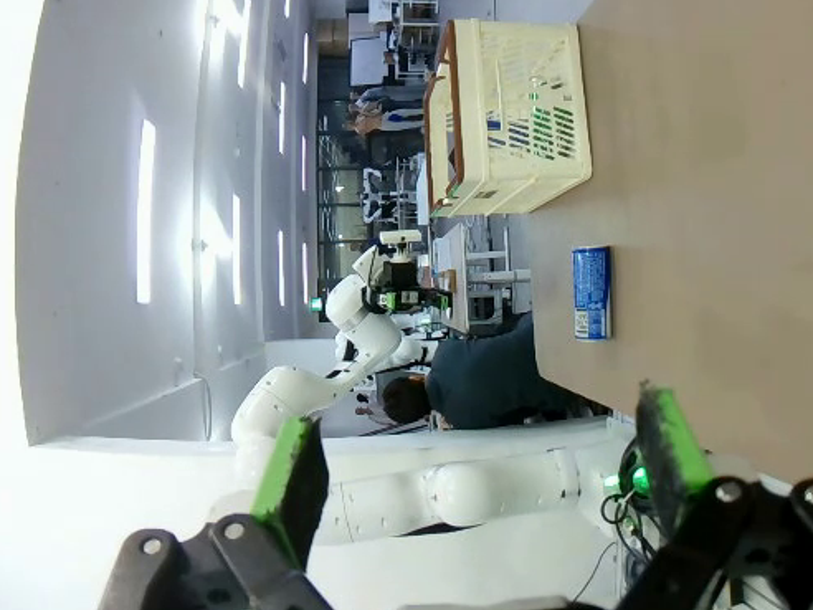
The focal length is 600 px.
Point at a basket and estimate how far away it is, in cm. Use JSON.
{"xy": [513, 116], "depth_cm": 85.3}
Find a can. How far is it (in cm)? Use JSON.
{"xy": [590, 293], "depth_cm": 81.3}
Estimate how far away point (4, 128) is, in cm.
172.0
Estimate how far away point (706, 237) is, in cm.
58.5
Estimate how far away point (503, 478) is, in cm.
93.8
